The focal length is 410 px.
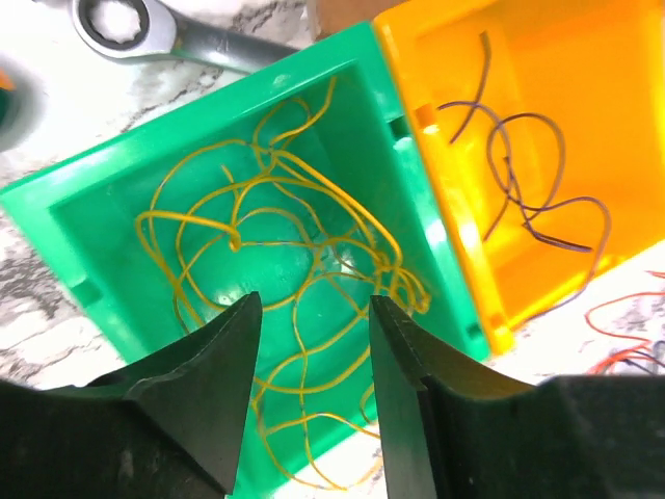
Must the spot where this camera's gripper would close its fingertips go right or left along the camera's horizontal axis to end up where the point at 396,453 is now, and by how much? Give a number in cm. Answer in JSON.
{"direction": "right", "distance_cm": 2.1}

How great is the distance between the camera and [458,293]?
0.161 metres

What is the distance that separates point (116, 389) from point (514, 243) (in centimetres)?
24.4

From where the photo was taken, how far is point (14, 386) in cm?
3.7

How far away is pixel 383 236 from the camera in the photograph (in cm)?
17.6

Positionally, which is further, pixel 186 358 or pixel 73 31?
pixel 73 31

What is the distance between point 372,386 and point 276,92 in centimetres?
15.5

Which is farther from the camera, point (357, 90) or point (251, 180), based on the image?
point (251, 180)

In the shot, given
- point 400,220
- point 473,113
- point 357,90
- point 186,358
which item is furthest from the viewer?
point 473,113

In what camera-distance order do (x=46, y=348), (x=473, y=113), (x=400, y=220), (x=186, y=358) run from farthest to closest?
(x=473, y=113) → (x=46, y=348) → (x=400, y=220) → (x=186, y=358)

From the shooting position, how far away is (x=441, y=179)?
0.145 meters

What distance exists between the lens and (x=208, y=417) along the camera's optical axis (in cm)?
8.3

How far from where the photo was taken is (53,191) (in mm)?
110

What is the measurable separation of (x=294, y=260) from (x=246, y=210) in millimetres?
37

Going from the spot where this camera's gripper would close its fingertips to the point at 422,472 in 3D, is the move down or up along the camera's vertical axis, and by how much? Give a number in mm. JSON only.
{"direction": "down", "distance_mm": 19}

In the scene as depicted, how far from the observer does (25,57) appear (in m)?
0.166

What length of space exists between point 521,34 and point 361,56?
0.422 feet

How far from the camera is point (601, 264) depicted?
0.748 ft

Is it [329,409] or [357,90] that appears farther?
[329,409]

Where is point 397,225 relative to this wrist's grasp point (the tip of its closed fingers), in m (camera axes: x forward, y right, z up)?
(0.014, 0.031, 0.030)

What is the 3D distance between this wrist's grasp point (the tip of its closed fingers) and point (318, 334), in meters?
0.087

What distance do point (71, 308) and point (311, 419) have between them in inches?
5.09

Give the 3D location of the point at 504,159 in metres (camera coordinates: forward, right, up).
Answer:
(0.237, 0.099, 0.056)

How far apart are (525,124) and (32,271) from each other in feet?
0.865

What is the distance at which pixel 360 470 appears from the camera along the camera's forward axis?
27.0cm

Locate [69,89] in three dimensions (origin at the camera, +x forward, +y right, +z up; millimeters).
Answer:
(173, -115, 71)

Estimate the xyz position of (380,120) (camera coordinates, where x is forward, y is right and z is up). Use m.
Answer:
(0.135, 0.015, 0.045)
